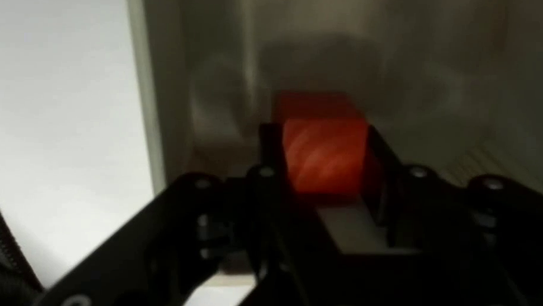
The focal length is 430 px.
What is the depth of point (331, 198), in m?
0.155
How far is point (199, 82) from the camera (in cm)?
17.8
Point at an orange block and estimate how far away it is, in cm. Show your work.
Location: (325, 126)
Opposite edges: (283, 145), (366, 147)
Size in the image = √((366 − 283)² + (147 − 145)²) = 83 px
Physical size ≈ 2.8 cm
Distance from the camera = focal length × physical size ÷ size in the image = 430 × 2.8 ÷ 83 = 14.5 cm
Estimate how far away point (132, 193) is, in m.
0.199
